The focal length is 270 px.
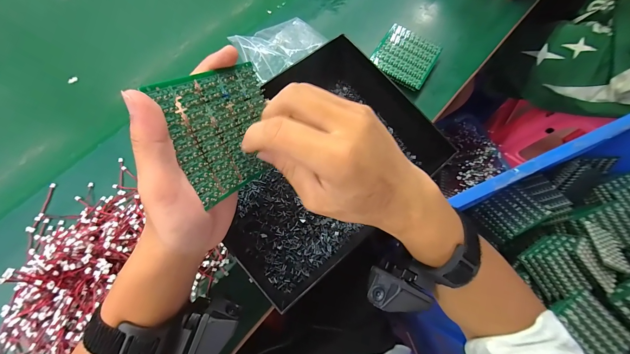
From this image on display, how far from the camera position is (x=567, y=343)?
0.230m

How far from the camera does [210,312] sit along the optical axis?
0.685 feet

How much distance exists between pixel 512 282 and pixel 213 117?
309 mm

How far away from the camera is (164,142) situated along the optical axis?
0.152m

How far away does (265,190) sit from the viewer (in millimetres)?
295

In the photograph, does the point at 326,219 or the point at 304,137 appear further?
the point at 326,219

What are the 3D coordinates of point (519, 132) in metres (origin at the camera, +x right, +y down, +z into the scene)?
(0.710, -0.154, 0.930)

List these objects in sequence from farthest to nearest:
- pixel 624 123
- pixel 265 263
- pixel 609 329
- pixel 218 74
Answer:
pixel 624 123, pixel 609 329, pixel 265 263, pixel 218 74

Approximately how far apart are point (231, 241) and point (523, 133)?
1048mm

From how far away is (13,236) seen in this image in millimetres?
310

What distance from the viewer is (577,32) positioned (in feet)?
2.181

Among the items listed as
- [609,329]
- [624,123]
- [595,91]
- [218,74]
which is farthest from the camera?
[595,91]

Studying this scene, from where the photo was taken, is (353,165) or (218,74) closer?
(353,165)

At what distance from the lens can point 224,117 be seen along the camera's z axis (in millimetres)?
192

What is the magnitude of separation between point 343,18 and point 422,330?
666 mm

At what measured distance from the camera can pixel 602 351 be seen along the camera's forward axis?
363mm

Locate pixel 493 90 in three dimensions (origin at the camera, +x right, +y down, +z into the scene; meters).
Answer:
(0.549, -0.265, 0.822)

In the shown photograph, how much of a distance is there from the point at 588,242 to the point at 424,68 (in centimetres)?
43.0

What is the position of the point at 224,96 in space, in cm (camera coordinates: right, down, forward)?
(-6.5, -5.8, 19.3)

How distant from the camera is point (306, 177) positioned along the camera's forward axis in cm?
18.0

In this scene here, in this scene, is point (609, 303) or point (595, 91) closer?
point (609, 303)

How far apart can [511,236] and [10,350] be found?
70.0cm

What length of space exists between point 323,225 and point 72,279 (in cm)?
25.9
